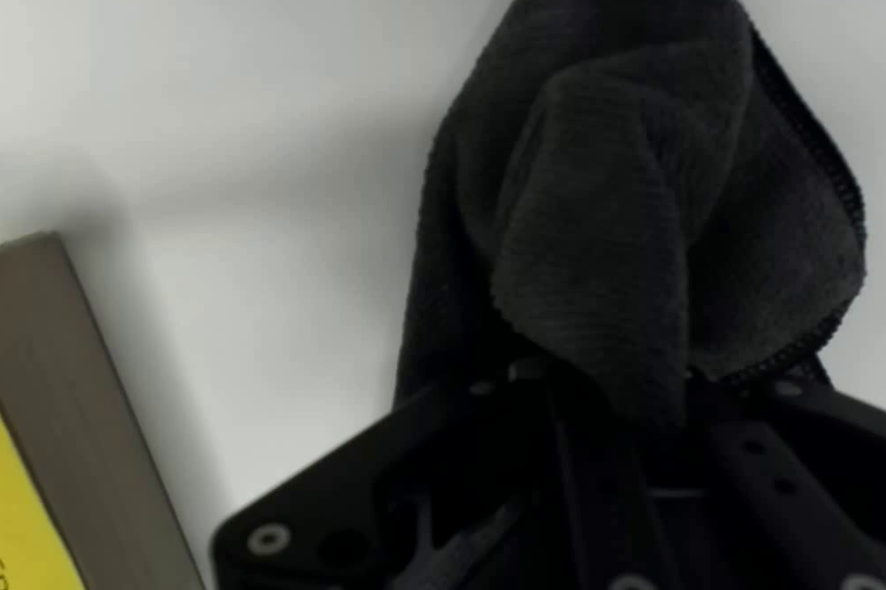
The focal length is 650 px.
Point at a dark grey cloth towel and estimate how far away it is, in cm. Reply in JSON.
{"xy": [641, 230], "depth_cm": 11.4}
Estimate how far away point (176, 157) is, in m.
0.162
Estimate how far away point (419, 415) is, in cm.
11.1
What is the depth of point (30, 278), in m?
0.146
